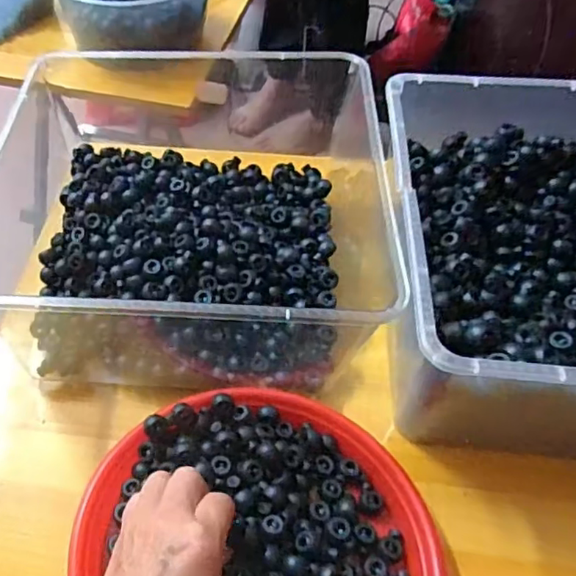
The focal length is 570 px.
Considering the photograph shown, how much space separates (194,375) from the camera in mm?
444

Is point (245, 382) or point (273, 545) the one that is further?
point (245, 382)

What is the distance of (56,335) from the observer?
45.8 cm

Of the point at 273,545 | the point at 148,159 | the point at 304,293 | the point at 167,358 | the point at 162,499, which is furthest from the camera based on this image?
the point at 148,159

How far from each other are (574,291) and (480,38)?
1.15 m

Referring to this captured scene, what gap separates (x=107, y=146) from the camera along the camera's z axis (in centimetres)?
58.7

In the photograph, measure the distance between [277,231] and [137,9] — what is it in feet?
1.27

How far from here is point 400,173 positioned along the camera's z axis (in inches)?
17.40

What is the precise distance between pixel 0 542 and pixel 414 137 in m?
0.48

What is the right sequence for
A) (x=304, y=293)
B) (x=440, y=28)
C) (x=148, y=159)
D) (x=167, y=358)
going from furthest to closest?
(x=440, y=28), (x=148, y=159), (x=304, y=293), (x=167, y=358)

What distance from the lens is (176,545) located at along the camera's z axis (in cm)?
30.3

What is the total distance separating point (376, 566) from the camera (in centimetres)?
38.6

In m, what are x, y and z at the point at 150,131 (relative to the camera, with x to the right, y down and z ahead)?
(-0.283, -0.312, 1.139)

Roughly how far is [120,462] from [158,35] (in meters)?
0.58

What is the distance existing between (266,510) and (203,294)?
0.574 ft

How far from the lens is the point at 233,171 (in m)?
0.58

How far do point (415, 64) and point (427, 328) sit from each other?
1320mm

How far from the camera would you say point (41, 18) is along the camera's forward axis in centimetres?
84.5

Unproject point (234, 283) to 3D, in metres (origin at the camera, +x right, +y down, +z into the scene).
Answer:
(-0.048, -0.003, 0.473)

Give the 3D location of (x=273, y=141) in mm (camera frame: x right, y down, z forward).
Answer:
(-51, -363, 1479)

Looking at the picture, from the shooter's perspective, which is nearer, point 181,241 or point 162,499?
point 162,499

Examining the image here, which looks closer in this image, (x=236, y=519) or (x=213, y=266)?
(x=236, y=519)

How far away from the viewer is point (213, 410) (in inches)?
16.58
